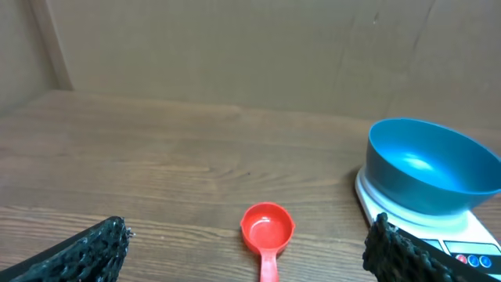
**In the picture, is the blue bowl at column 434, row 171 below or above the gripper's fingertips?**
above

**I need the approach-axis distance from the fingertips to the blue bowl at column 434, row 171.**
272 millimetres

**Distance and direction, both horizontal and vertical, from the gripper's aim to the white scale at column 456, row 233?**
right by 271 millimetres, down by 183 millimetres

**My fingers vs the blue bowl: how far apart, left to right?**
right by 293 millimetres

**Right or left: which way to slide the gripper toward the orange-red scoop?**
right

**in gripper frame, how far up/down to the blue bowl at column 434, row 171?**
down by 148 millimetres

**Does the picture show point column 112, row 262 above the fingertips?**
no

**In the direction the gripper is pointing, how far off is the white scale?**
174 millimetres

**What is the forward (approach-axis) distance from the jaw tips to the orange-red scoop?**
188 millimetres

